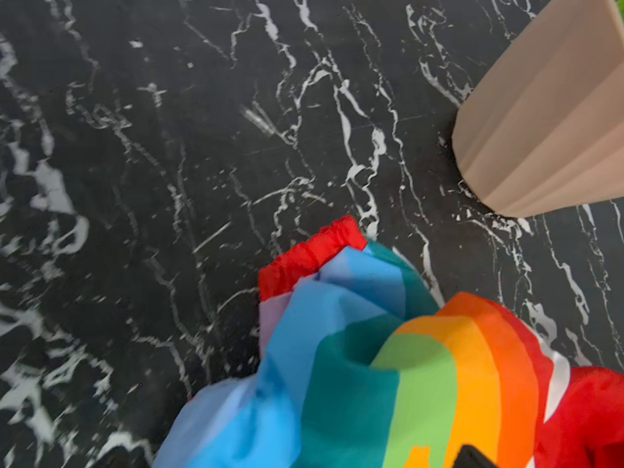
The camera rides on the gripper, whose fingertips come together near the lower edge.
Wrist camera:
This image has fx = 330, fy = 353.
does the gripper need to shift left to line up with the beige ribbed pot located at (568, 133)
No
After going 60 mm forward, am I still short of the beige ribbed pot located at (568, 133)?
Yes
